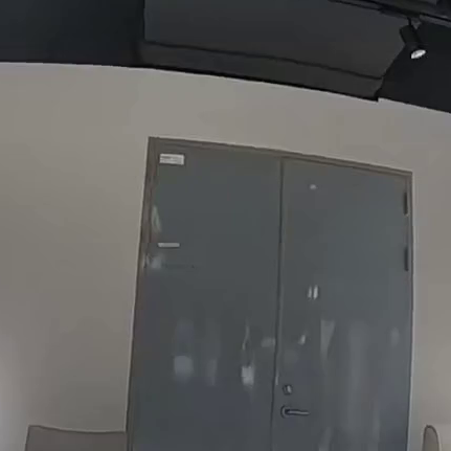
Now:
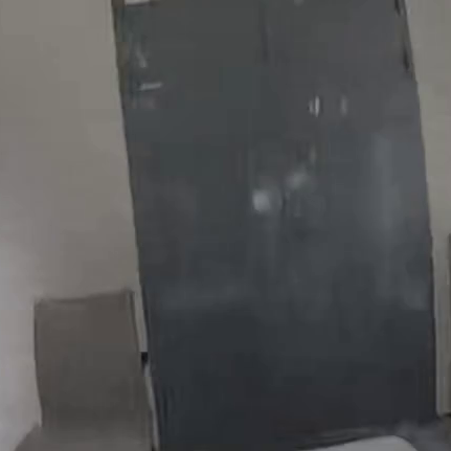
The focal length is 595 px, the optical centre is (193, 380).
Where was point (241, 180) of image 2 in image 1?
[236, 351]
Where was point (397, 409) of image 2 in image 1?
out of view
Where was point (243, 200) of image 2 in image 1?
[235, 370]
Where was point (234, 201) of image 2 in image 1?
[228, 370]
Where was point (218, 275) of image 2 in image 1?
[201, 438]
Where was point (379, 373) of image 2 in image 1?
out of view
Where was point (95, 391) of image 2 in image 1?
out of view
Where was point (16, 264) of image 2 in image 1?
[8, 390]
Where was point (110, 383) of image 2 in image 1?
out of view
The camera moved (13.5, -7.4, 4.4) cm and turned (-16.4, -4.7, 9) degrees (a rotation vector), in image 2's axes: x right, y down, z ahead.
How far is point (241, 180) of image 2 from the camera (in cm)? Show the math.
Same point in image 1: (236, 351)
Lens distortion: too large to triangulate
Depth ≈ 270.1 cm
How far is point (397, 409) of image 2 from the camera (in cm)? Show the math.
Same point in image 1: out of view, so can't triangulate
Depth ≈ 298.4 cm
